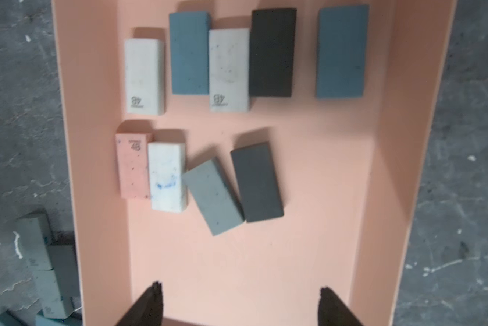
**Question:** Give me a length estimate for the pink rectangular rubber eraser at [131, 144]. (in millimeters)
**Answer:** About 44 millimeters.

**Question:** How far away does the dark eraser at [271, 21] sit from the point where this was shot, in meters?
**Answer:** About 0.138 meters.

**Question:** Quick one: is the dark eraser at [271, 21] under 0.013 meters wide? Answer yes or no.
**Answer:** No.

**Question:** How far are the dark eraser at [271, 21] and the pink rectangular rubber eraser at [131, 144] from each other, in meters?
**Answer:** About 0.116 meters.

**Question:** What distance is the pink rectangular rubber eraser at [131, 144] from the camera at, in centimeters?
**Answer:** About 17.1 centimeters.

